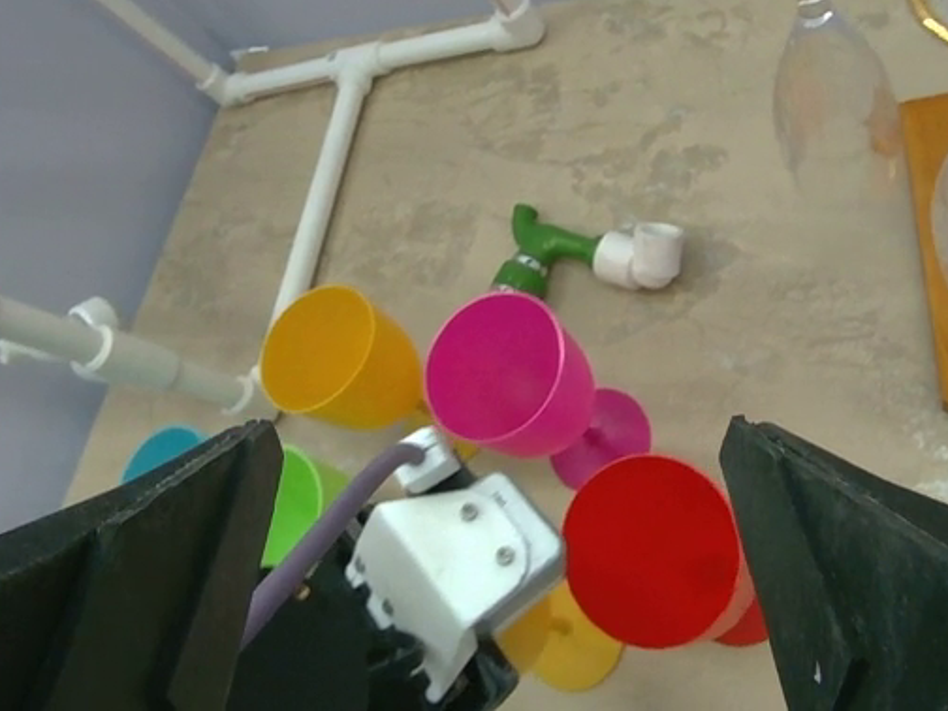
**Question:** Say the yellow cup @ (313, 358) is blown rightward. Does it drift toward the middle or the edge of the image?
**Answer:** the middle

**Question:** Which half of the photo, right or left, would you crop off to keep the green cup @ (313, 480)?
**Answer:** right

